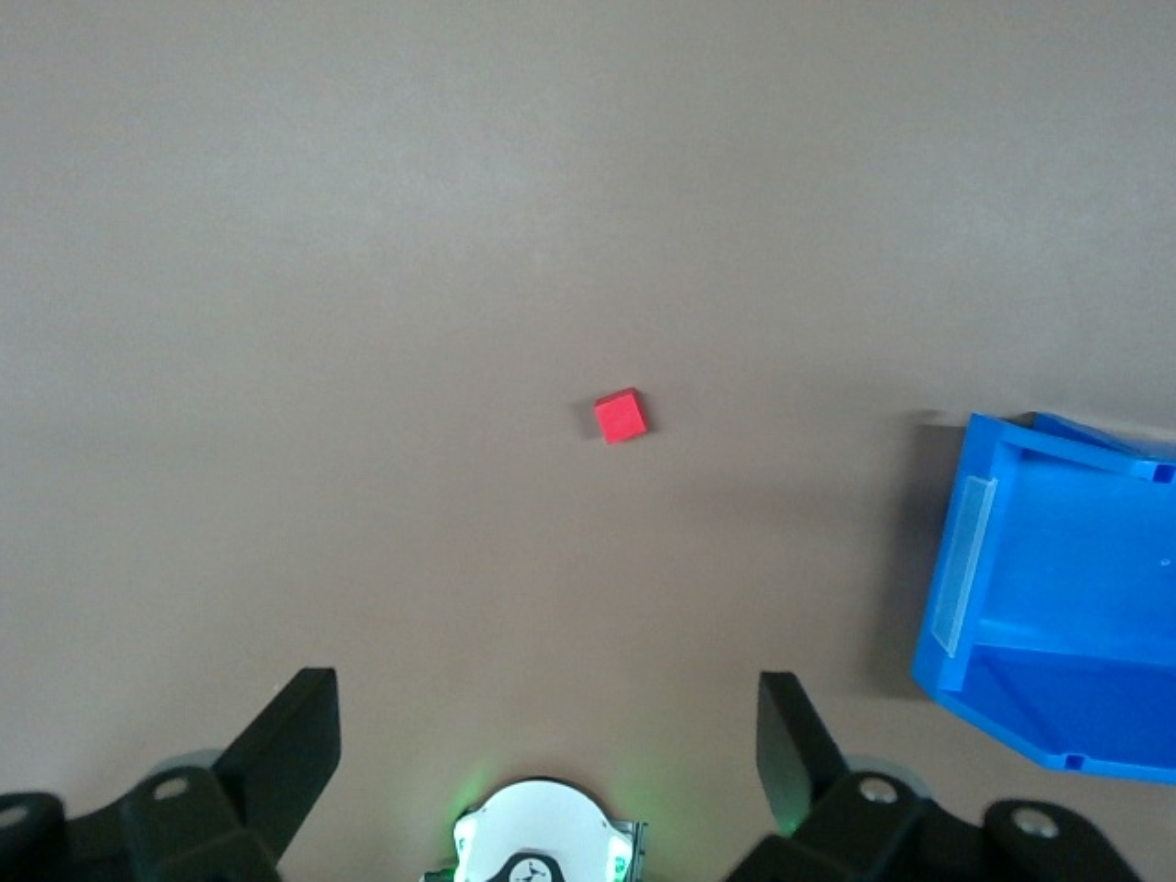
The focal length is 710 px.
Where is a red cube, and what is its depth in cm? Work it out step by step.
Pixel: (621, 418)
Endpoints: (613, 393), (628, 440)
Apparent size = √((628 - 613)² + (440 - 393)²) = 49 px
Physical size ≈ 4.2 cm
Distance from the camera = focal length · physical size / apparent size = 710 · 4.2 / 49 = 60.9 cm
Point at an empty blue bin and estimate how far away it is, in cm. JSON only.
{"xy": [956, 587], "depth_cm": 58.5}
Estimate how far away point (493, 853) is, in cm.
71.4
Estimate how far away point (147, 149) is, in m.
0.607
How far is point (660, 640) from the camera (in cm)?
68.1
